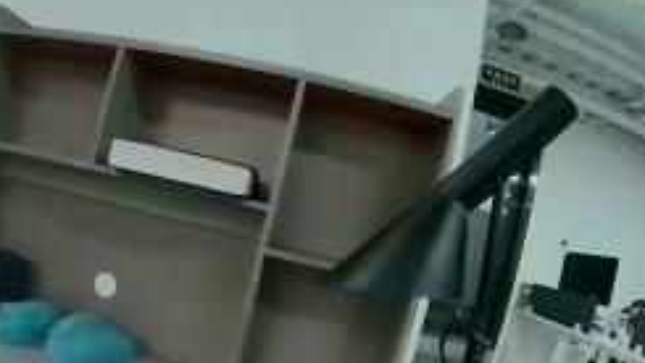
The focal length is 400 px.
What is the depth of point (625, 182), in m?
2.990
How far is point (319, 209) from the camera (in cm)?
71.4
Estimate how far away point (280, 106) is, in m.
0.721
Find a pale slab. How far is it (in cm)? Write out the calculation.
Location: (180, 169)
Opposite edges: (110, 150), (261, 187)
Size in pixels = sqrt((261 - 110)^2 + (187 - 150)^2) = 155 px
Real size ≈ 23.2 cm
Depth = focal length * real size / size in pixels = 400 * 23.2 / 155 = 59.9 cm
